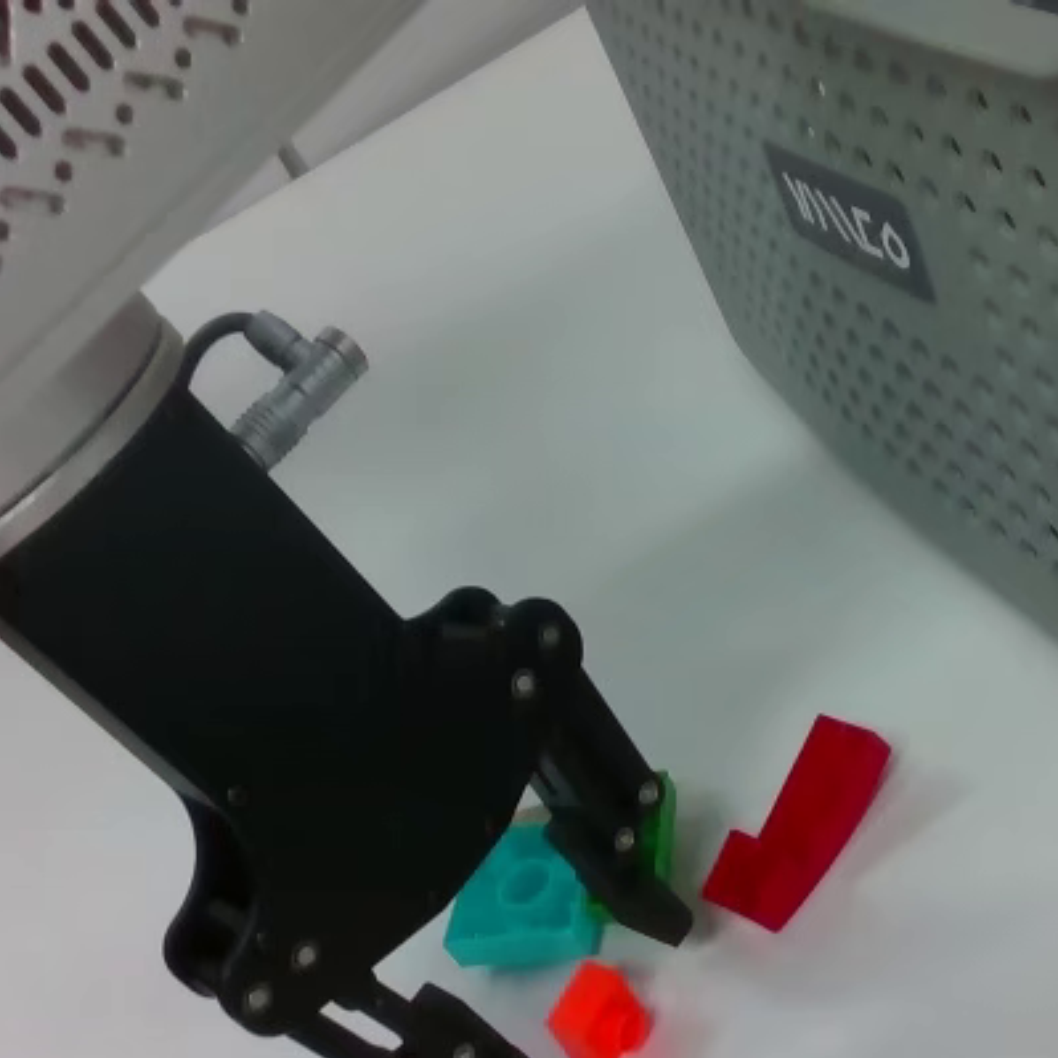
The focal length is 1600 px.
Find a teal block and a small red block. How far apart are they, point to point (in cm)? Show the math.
Teal block: at (526, 902), depth: about 34.0 cm
Small red block: at (600, 1014), depth: about 31.3 cm
Offset across the image: about 2.4 cm
Depth offset = 34.0 - 31.3 = 2.7 cm
Distance = sqrt(offset across the image^2 + depth offset^2) = sqrt(2.4^2 + 2.7^2) = 3.6 cm
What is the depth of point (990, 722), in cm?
34.2
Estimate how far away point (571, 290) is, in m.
0.539
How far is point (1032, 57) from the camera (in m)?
0.203
